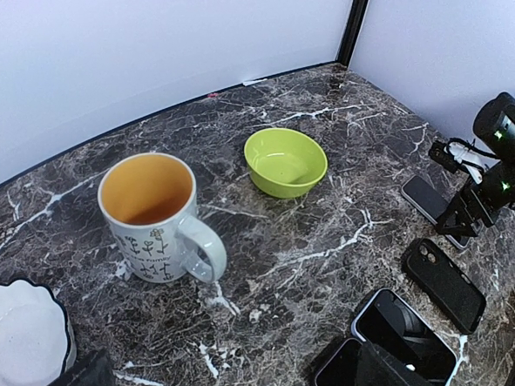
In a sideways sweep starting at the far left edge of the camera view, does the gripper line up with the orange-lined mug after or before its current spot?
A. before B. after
A.
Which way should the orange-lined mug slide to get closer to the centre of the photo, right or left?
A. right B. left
A.
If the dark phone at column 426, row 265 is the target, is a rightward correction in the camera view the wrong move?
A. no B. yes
A.
